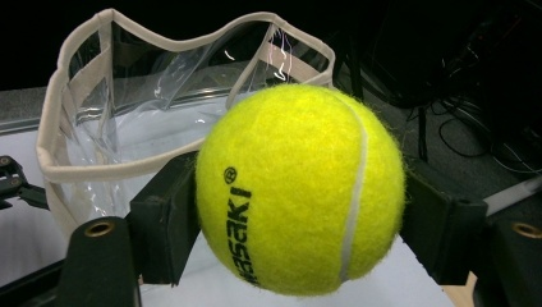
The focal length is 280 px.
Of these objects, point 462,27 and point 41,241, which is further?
point 462,27

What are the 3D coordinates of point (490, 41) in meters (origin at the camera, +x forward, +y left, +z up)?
(1.465, -1.167, 0.592)

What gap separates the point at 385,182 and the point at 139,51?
293 mm

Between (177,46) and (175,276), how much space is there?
23.7 centimetres

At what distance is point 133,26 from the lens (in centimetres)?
24.7

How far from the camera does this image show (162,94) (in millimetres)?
332

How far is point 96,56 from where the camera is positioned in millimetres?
253

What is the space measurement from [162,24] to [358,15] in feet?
2.86

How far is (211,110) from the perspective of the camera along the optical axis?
44.8 centimetres

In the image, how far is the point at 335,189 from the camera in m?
0.06

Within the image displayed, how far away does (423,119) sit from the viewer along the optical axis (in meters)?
1.53

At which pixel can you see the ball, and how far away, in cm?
(301, 188), 6.4 cm

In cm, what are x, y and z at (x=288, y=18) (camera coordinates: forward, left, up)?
(130.0, -8.3, 63.1)

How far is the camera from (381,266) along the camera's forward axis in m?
0.35

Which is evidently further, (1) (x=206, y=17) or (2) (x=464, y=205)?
(1) (x=206, y=17)

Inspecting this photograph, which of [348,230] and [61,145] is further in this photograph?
[61,145]

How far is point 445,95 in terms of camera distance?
5.327 feet

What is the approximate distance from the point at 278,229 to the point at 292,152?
0.02m
